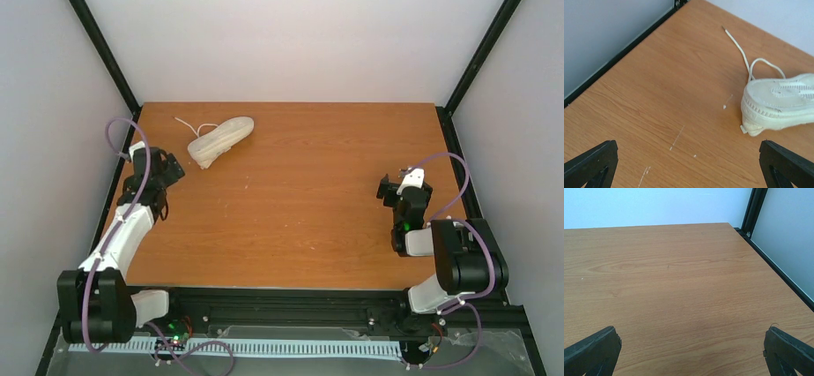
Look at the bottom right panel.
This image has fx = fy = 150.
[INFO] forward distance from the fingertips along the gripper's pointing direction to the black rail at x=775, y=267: 31 centimeters
